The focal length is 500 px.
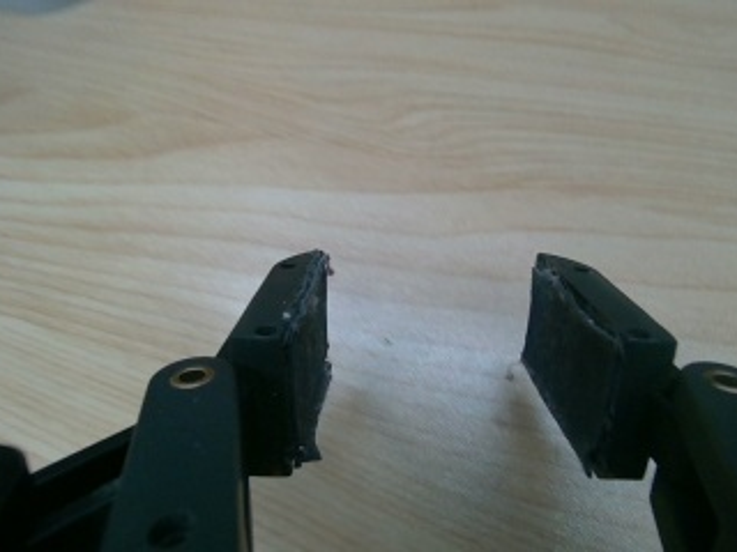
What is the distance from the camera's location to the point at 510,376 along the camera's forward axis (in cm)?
11.7

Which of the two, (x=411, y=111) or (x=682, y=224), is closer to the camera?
(x=682, y=224)

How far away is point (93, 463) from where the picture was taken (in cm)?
6.5

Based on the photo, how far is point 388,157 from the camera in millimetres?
160

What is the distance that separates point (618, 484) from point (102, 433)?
116 mm

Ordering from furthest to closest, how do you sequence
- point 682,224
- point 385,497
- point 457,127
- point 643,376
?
point 457,127, point 682,224, point 385,497, point 643,376

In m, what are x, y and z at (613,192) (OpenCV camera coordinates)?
(0.072, -0.025, 0.143)

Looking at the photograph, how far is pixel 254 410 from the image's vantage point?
75 millimetres

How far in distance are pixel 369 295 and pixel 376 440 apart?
3.8cm

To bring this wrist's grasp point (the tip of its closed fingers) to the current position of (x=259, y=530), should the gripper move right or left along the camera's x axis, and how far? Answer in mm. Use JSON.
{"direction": "left", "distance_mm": 36}

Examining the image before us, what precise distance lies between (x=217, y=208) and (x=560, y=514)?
123 mm

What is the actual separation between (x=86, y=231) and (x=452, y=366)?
117 millimetres

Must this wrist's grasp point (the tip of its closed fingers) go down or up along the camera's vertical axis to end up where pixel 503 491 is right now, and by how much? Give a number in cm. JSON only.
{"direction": "down", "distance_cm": 3.9}

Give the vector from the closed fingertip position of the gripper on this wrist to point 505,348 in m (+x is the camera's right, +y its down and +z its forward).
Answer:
(0.020, 0.011, 0.009)

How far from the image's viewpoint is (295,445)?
77 millimetres

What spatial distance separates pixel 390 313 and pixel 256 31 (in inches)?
5.71

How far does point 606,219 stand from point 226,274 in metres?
0.108

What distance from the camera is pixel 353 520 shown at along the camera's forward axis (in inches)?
4.10

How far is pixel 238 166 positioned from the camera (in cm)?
16.4

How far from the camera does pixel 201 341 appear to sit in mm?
130

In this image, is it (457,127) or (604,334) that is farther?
(457,127)

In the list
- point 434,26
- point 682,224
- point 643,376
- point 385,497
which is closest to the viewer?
point 643,376

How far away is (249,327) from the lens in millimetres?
75

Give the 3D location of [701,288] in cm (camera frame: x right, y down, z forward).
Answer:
(8.5, 0.3, 12.4)

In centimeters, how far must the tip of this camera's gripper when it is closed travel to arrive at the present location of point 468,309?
2.0

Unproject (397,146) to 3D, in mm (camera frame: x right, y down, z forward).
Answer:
(9, -42, 162)
